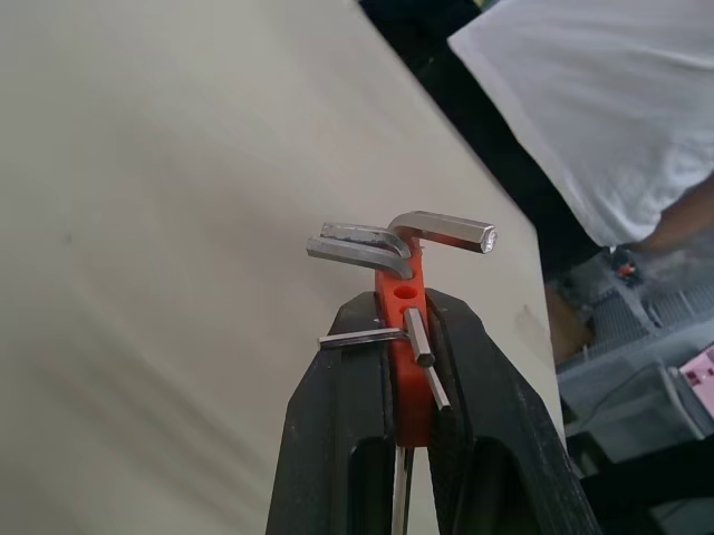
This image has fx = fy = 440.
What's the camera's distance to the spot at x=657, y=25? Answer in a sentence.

The distance from the camera to the spot at x=657, y=25 is 45.1 cm.

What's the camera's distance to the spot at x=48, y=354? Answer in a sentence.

The distance from the camera to the spot at x=48, y=354 is 10.0 cm.

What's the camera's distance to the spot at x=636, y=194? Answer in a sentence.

The distance from the camera to the spot at x=636, y=194 is 51.9 cm.

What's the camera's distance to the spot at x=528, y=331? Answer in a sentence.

The distance from the camera to the spot at x=528, y=331 is 38.6 cm.

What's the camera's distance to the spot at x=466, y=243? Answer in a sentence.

The distance from the camera to the spot at x=466, y=243 is 7.9 cm.

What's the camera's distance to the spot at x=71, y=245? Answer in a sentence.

The distance from the camera to the spot at x=71, y=245 is 11.7 cm.

